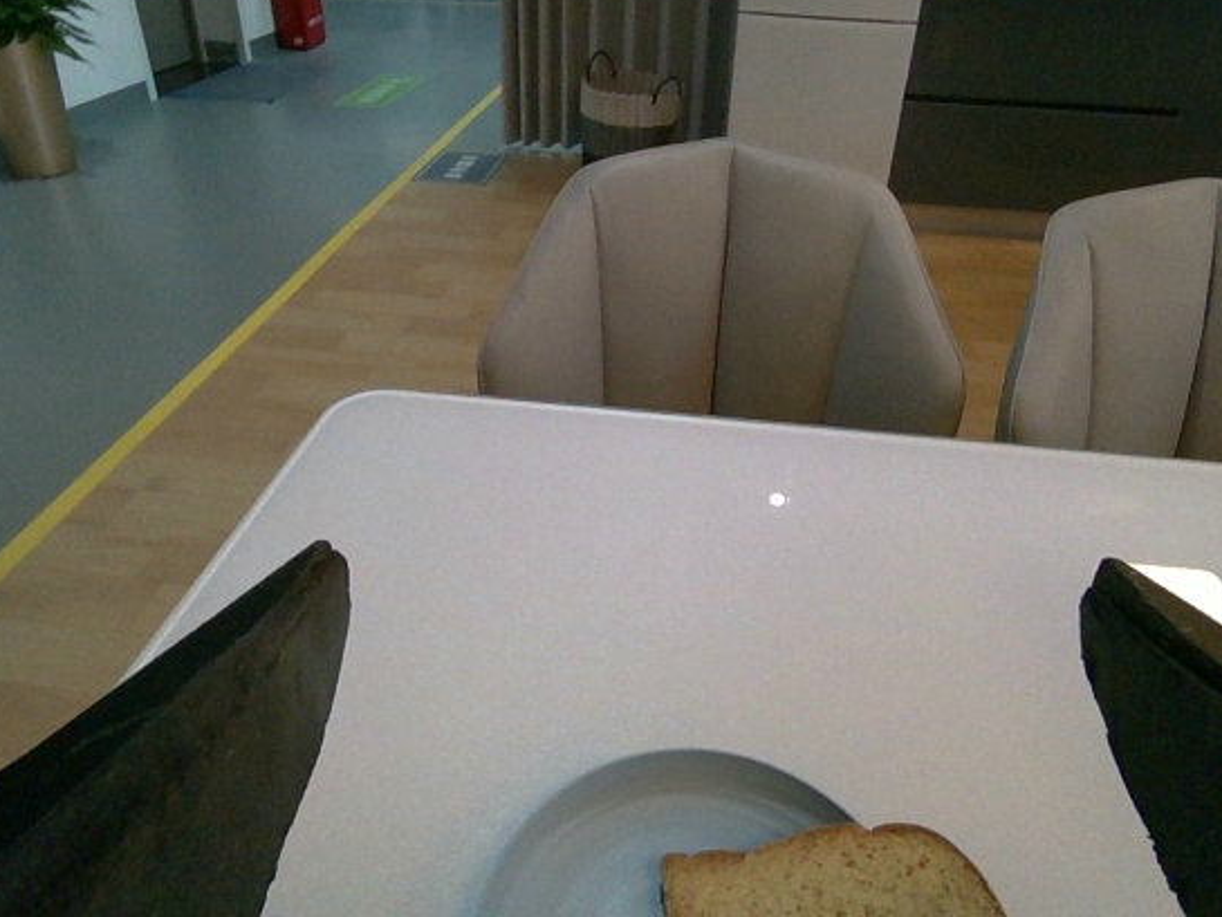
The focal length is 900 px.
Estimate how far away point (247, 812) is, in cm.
8.0
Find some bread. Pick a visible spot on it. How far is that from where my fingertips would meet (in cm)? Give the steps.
Where the fingertips would meet: at (707, 579), depth ~ 10.2 cm
Bread: at (846, 871), depth ~ 39.8 cm
Ahead = object depth - fingertip depth = 39.8 - 10.2 = 29.6 cm
Right of the fingertips ~ 8.8 cm
Down from the fingertips ~ 19.3 cm
Straight-line distance = sqrt(ahead**2 + right**2 + down**2) = sqrt(29.6**2 + 8.8**2 + 19.3**2) = 36.4 cm
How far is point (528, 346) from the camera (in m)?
0.877
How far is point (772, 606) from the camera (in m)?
0.611
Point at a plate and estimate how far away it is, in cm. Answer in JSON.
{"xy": [588, 850], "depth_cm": 44.0}
